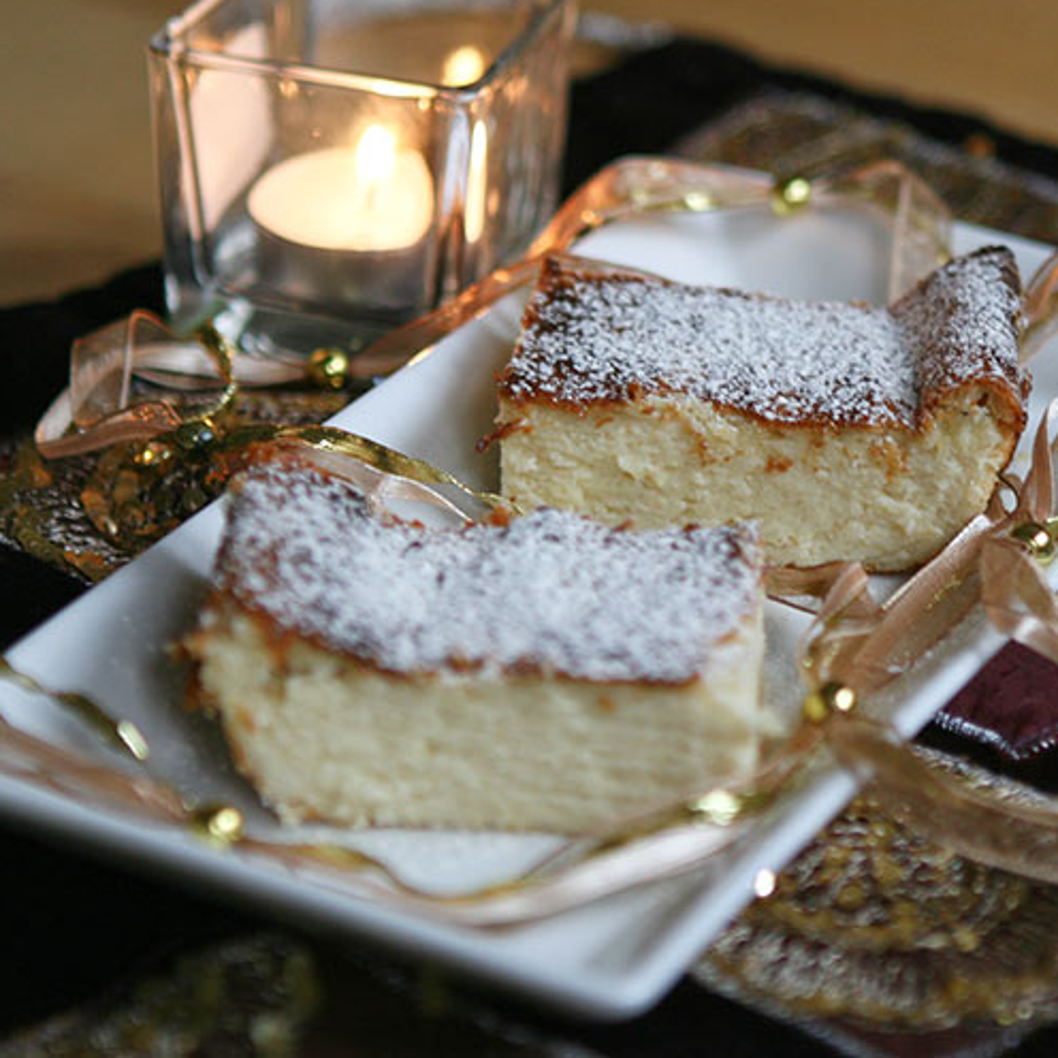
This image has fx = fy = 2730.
deeper object, the slice of cheesecake @ [474, 660] vs the white wax candle @ [348, 197]	the white wax candle
length (the white wax candle @ [348, 197])	0.038 m
the slice of cheesecake @ [474, 660] → the white wax candle @ [348, 197] length	0.159 m
depth of the square glass votive	0.549 m
the slice of cheesecake @ [474, 660] size along longest axis	0.090 m
